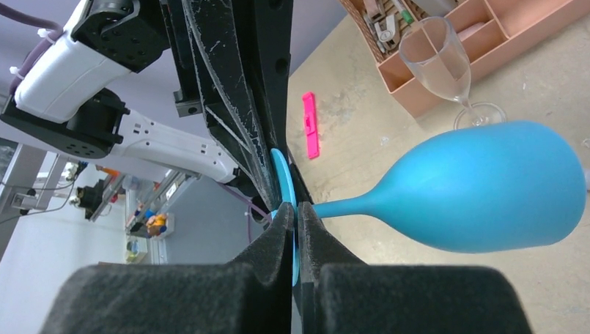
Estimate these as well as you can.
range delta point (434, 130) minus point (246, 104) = 0.33 m
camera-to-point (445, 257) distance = 0.43 m
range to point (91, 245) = 2.43 m
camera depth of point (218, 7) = 0.15 m
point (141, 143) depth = 0.48 m
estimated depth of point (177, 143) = 0.52 m
